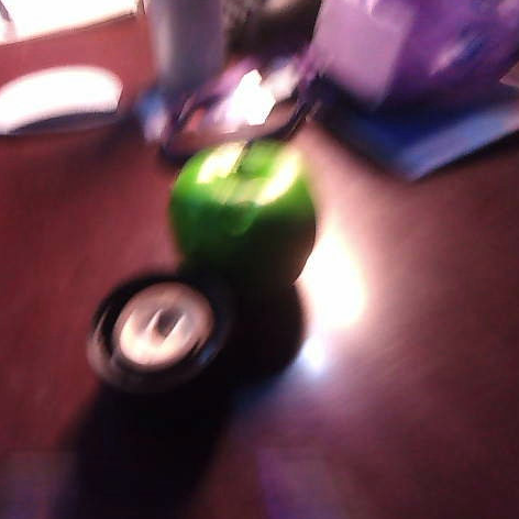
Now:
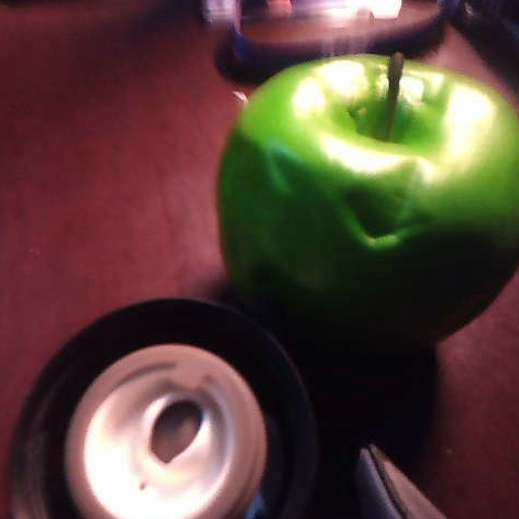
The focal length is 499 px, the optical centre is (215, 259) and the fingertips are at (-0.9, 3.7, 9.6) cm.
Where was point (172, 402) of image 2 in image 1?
[164, 312]
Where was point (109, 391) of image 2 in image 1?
[132, 310]
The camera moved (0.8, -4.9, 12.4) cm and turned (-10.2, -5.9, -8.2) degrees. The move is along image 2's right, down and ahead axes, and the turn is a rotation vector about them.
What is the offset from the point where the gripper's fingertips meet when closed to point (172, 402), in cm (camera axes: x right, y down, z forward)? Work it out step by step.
Same point in image 1: (164, 312)
Lens distortion: small
Corrected for the turn = (164, 312) rotated by (10.2, 5.9, 8.2) degrees = (215, 219)
Shift in y = 219 - 402 = -183 px
Pixels from centre = 219 - 259 = -40 px
Depth = (focal length * move down - pixels from centre * move ahead) / shift = (499 * (-4.9) - (-40) * 12.4) / (-183) = (-2445.1 - (-496)) / (-183) = -1949.1 / (-183) = 10.7 cm
Right of the camera = (x - centre x) * depth / focal length = (172 - 215) * 10.7 / 499 = -0.9 cm
Down from the camera = (y - centre y) * depth / focal length = (402 - 259) * 10.7 / 499 = 3.1 cm
Offset = (right, down, depth) - fingertips = (-0.9, 3.1, 10.7) - (-0.9, 3.7, 9.6) = (0.0, -0.6, 1.1) cm
Between the fingers? maybe
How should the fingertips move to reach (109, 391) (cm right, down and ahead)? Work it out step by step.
Same point in image 1: (132, 310)
Lens distortion: small
Corrected for the turn = (132, 310) rotated by (10.2, 5.9, 8.2) degrees = (184, 212)
Shift in y = 212 - 391 = -179 px
Pixels from centre = 212 - 259 = -47 px
Depth = (focal length * move down - pixels from centre * move ahead) / shift = (499 * (-4.9) - (-47) * 12.4) / (-179) = (-2445.1 - (-582.8)) / (-179) = -1862.3 / (-179) = 10.4 cm
Right of the camera = (x - centre x) * depth / focal length = (109 - 215) * 10.4 / 499 = -2.2 cm
Down from the camera = (y - centre y) * depth / focal length = (391 - 259) * 10.4 / 499 = 2.8 cm
Offset = (right, down, depth) - fingertips = (-2.2, 2.8, 10.4) - (-0.9, 3.7, 9.6) = (-1.3, -0.9, 0.8) cm
Between the fingers? maybe
